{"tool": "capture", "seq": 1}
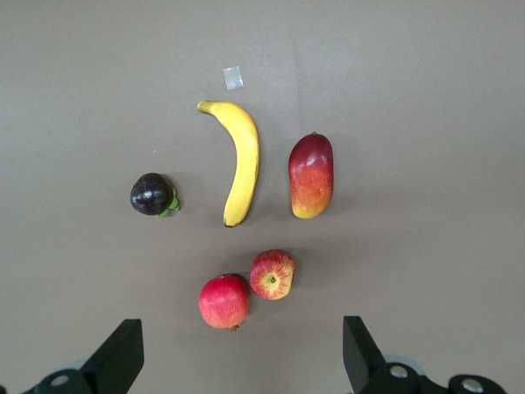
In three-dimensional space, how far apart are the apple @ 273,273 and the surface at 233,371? Approximately 23.0 centimeters.
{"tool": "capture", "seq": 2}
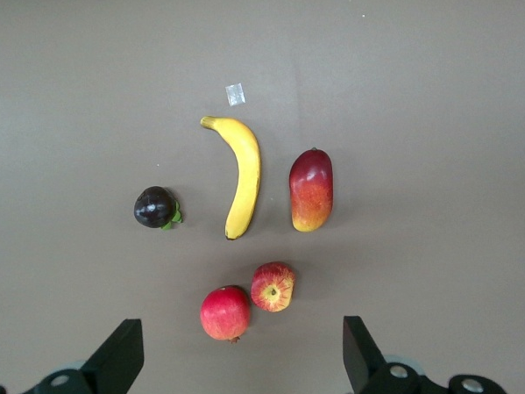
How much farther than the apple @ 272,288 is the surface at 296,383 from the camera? Approximately 9.0 centimeters.
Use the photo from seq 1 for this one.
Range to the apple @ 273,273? Approximately 48.1 centimeters.
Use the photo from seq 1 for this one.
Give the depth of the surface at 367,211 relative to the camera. Approximately 51.6 centimeters.
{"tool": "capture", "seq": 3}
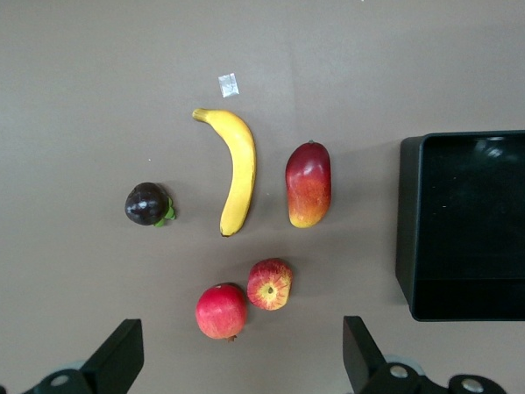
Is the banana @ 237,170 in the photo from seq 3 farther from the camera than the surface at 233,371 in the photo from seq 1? No.
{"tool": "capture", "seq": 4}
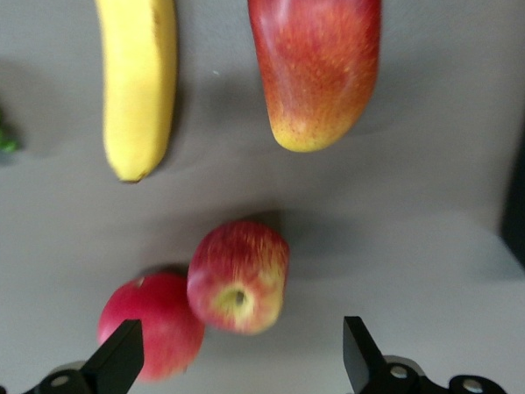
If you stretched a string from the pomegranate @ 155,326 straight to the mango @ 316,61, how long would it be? Approximately 19.5 centimeters.
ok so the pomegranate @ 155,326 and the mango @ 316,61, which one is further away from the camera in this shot The pomegranate.
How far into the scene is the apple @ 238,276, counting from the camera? Approximately 20.5 centimeters.
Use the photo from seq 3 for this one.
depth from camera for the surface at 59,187 Approximately 53.3 centimeters.
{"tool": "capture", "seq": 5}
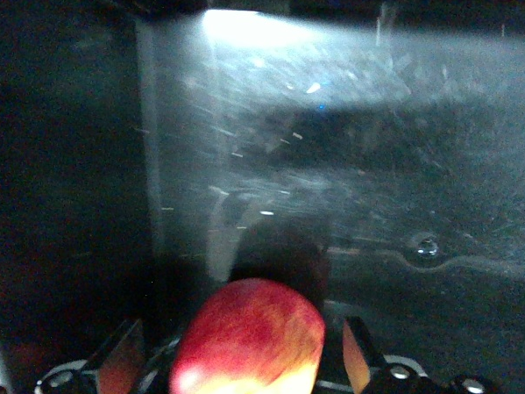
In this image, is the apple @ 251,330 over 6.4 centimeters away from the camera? Yes.
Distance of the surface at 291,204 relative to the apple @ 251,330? Approximately 6.3 centimeters.
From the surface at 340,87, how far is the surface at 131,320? Approximately 13.5 centimeters.
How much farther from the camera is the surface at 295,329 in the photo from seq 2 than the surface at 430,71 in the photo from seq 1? 9.2 centimeters.
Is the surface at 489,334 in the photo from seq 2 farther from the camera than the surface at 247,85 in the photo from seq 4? Yes.
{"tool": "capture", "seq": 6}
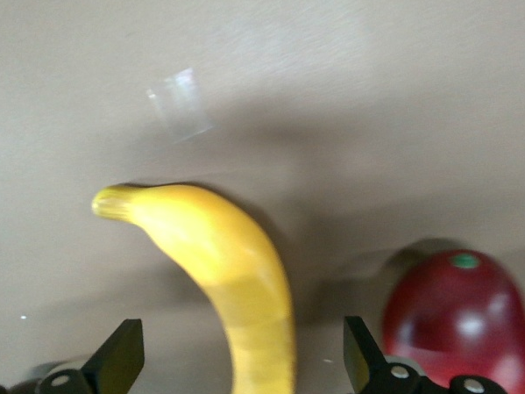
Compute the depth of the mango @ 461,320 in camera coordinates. Approximately 13.4 centimeters.
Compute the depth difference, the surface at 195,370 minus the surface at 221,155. Approximately 4.1 centimeters.
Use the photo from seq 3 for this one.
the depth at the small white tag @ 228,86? Approximately 48.6 centimeters.
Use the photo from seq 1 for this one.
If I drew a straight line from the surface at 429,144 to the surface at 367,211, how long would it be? Approximately 13.2 centimeters.
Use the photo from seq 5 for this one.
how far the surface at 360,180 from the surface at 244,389 Approximately 10.6 centimeters.
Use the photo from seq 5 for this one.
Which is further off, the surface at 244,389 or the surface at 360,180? The surface at 360,180.
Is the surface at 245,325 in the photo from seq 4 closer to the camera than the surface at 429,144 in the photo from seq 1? Yes.
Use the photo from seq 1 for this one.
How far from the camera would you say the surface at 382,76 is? Approximately 47.8 centimeters.
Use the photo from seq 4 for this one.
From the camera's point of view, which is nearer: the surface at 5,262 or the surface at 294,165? The surface at 294,165.
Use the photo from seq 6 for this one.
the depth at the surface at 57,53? Approximately 15.9 centimeters.
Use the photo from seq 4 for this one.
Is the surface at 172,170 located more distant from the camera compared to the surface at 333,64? Yes.
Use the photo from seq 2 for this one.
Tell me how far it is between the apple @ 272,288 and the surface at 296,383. Approximately 21.5 centimeters.
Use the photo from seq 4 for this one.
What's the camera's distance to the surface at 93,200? Approximately 25.7 centimeters.
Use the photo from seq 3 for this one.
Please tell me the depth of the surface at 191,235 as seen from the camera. Approximately 53.4 centimeters.
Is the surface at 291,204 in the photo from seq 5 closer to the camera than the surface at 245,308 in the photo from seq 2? Yes.
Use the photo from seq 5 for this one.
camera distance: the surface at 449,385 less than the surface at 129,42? Yes.
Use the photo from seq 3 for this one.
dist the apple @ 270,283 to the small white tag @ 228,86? Approximately 28.6 centimeters.
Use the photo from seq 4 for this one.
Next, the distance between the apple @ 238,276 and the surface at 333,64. Approximately 12.9 centimeters.
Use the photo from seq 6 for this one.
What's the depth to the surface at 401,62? Approximately 15.1 centimeters.
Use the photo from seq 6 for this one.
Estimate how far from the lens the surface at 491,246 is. Approximately 17.4 centimeters.
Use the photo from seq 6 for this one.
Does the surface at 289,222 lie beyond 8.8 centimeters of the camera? Yes.
